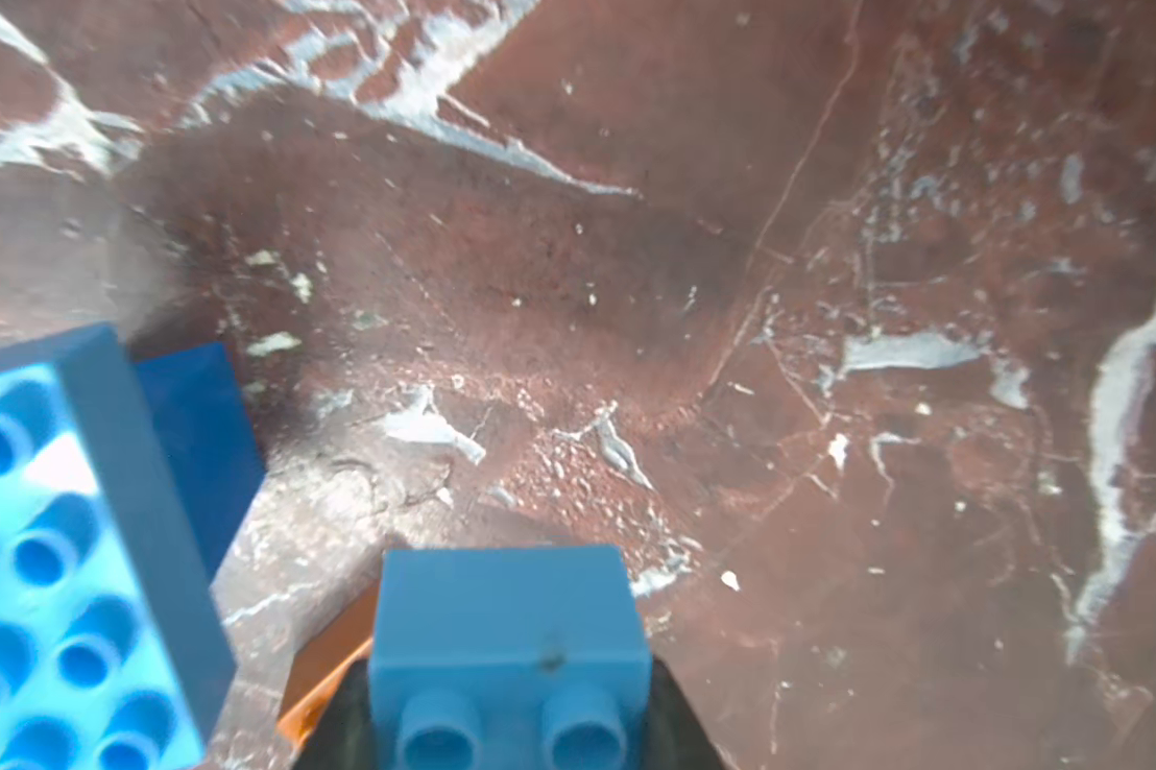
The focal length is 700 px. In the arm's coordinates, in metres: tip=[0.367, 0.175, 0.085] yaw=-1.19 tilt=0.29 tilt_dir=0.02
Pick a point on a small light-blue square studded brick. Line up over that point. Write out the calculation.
Small light-blue square studded brick: pixel (510, 760)
Going straight down, the gripper lands at: (506, 694)
Gap right in the picture ≈ -0.001 m
Gap up in the picture ≈ 0.004 m
Picture right, in the arm's axes = (cos(yaw), sin(yaw)) = (cos(-1.19), sin(-1.19)) = (0.372, -0.928)
Picture up, in the arm's axes = (-sin(yaw), cos(yaw)) = (0.928, 0.372)
Move = gap right * picture right + gap up * picture up = -0.001 * (0.372, -0.928) + 0.004 * (0.928, 0.372) = (0.003, 0.002) m
New position = tip + move = (0.367, 0.175) + (0.003, 0.002) = (0.370, 0.177) m
Distance to move = sqrt(0.003^2 + 0.002^2) = 0.004 m
Lined up before the move (within 0.02 m)? 0.004 < 0.02, so yes
